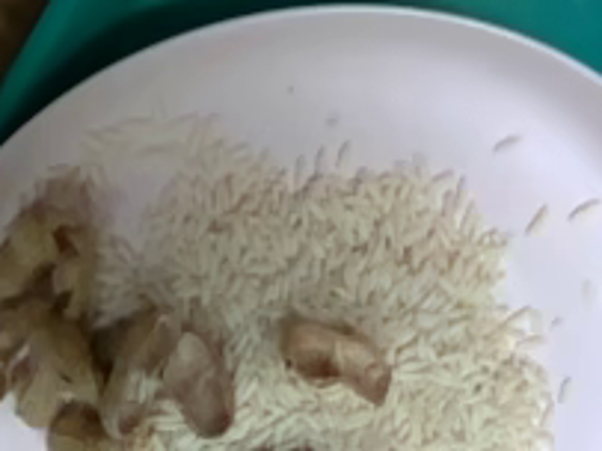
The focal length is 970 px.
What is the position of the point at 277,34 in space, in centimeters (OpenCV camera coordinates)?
(-0.5, -3.5, 18.2)

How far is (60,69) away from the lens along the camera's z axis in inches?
7.32

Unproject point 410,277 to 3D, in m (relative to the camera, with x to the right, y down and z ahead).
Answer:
(0.022, 0.011, 0.207)

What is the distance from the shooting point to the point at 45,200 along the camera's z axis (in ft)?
0.63

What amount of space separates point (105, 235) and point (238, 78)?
0.137 feet

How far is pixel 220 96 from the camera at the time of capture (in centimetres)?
19.4

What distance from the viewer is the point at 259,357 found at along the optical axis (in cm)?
20.1

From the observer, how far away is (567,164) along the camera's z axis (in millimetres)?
210

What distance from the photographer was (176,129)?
19.4cm

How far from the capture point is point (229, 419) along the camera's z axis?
197 mm

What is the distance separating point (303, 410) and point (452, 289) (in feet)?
0.13

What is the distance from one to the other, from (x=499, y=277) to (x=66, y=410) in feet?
0.33

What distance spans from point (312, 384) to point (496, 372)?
45mm

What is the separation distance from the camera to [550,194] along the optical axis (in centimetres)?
21.3

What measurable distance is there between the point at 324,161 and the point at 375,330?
37 mm

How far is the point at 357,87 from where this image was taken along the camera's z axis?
198 mm

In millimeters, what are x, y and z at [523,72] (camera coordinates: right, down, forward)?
(41, -28, 194)

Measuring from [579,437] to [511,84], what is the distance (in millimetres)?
91
